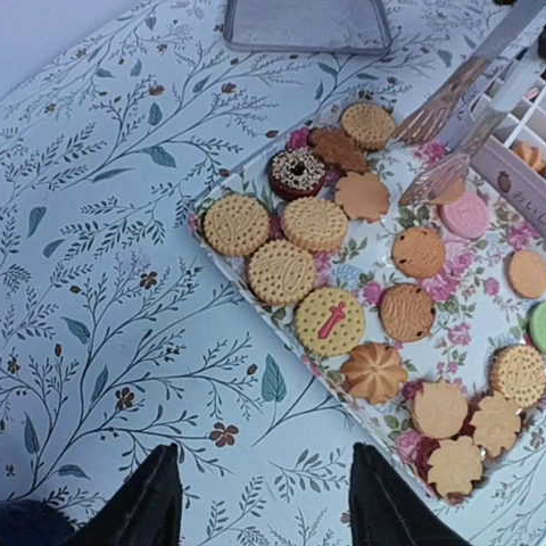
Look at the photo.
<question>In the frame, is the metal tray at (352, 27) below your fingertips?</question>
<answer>No.</answer>
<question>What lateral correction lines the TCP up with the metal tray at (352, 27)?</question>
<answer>3.9 inches to the right.</answer>
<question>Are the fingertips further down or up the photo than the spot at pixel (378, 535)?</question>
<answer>Up.</answer>
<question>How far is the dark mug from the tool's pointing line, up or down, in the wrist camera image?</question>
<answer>5.4 inches down.</answer>
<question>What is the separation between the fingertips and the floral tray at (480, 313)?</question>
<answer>9.2 inches.</answer>
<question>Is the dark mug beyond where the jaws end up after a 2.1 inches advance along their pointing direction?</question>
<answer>No.</answer>
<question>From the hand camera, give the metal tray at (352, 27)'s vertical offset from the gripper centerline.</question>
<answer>6.8 inches up.</answer>
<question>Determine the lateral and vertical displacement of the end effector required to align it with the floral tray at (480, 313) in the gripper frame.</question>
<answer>6.4 inches to the right and 2.2 inches down.</answer>
